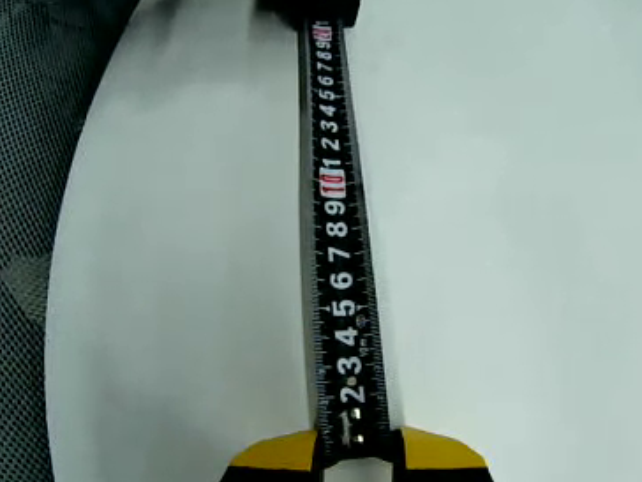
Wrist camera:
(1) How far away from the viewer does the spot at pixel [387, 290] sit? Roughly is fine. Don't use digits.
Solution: fourteen centimetres
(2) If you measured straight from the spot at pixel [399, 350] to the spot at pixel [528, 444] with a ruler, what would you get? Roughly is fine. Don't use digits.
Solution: seven centimetres
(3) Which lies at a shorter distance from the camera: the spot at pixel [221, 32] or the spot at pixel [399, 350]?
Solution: the spot at pixel [399, 350]
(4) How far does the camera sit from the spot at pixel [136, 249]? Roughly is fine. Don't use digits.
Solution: sixteen centimetres
